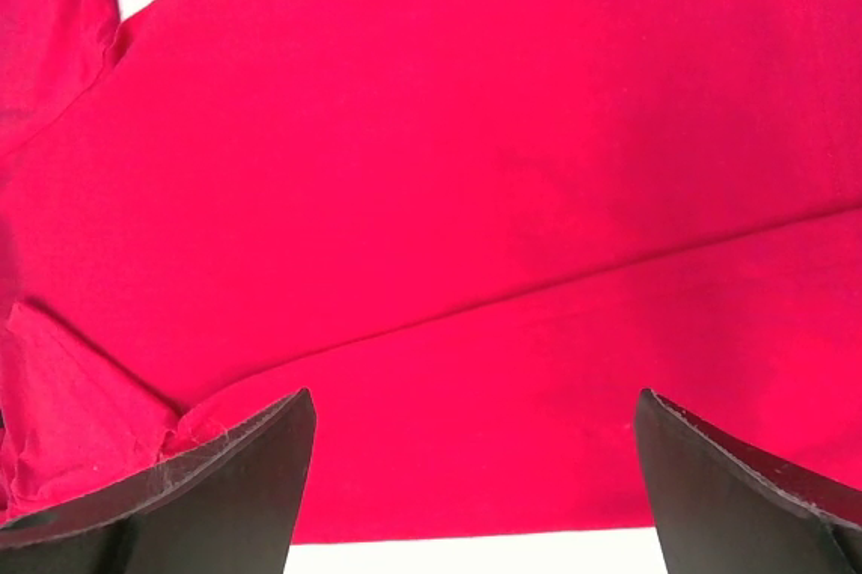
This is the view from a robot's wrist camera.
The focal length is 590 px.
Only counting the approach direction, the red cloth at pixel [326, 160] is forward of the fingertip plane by 7.2 inches.
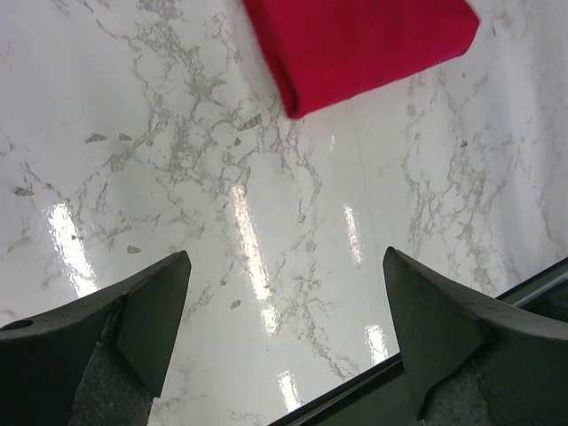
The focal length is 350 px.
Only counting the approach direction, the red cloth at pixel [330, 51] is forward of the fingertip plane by 9.3 inches.
